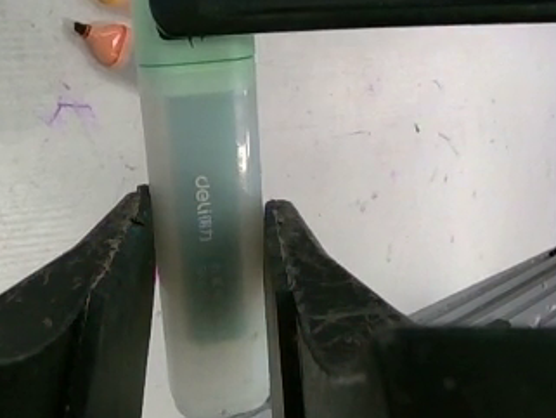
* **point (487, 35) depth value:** 61 cm
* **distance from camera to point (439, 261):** 60 cm
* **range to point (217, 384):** 15 cm
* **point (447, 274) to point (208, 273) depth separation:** 47 cm
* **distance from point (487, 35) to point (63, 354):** 61 cm
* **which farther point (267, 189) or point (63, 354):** Point (267, 189)
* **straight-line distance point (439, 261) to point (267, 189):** 22 cm
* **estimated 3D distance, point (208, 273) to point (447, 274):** 50 cm
